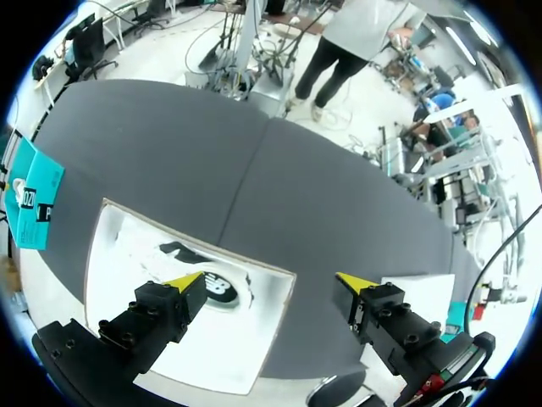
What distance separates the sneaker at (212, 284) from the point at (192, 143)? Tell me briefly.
About 32 cm, straight-line.

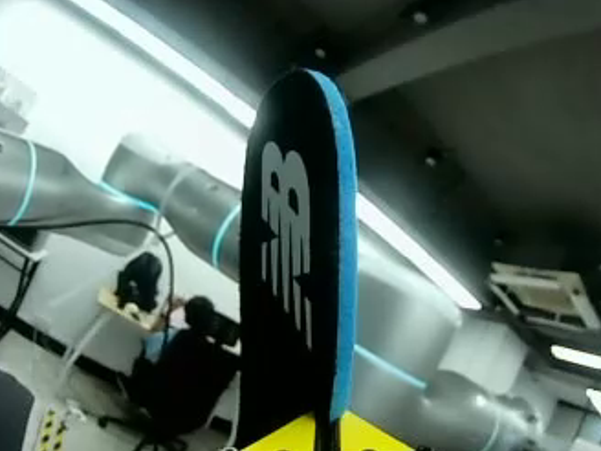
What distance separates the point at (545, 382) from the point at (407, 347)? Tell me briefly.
About 596 cm, straight-line.

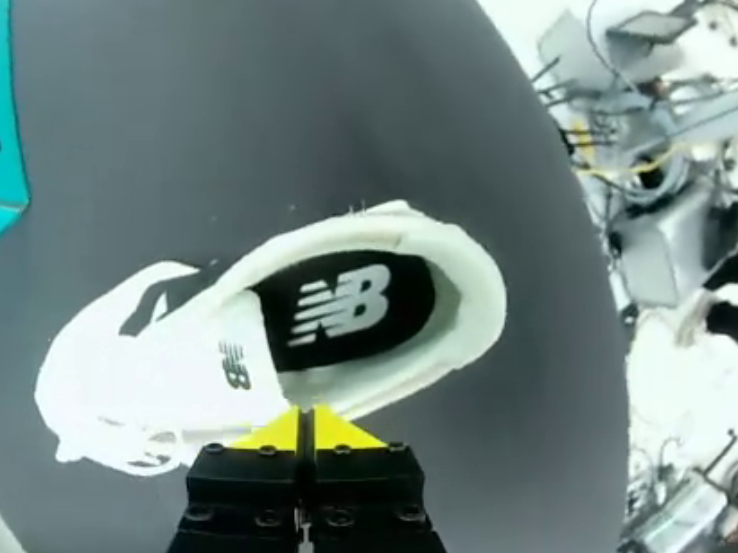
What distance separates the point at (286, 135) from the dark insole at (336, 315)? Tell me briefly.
About 12 cm, straight-line.

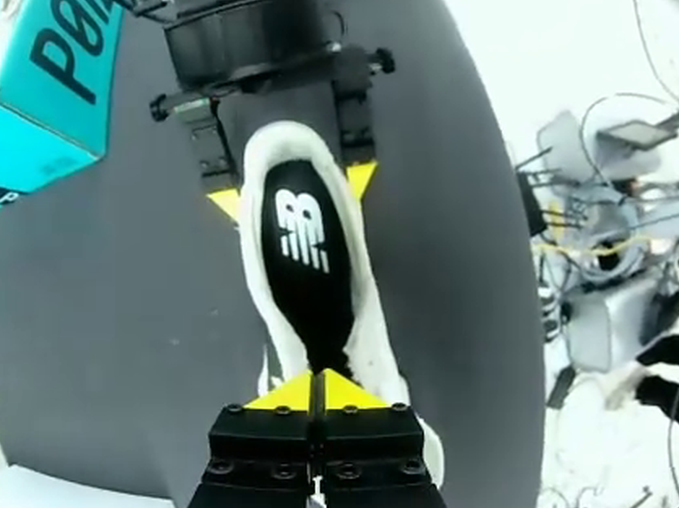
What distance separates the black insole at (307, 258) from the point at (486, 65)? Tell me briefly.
About 126 cm, straight-line.

